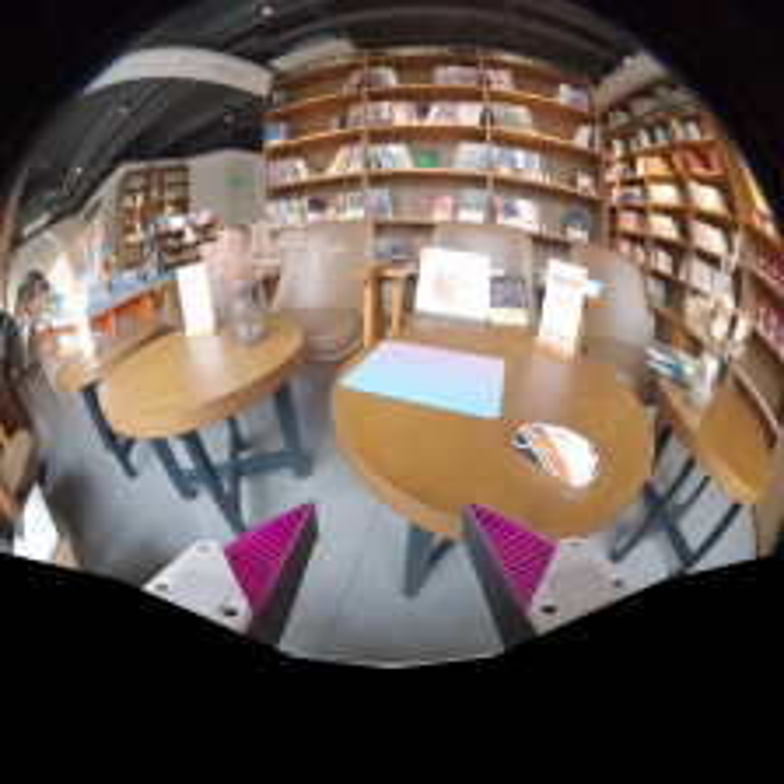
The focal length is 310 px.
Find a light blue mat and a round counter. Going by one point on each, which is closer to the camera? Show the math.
Light blue mat: pixel (428, 379), depth ≈ 52.9 cm
Round counter: pixel (421, 449), depth ≈ 38.2 cm
Compare the depths: 38.2 < 52.9
Answer: round counter
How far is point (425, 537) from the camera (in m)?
0.48
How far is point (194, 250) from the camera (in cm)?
424.5
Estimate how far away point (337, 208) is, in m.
2.02
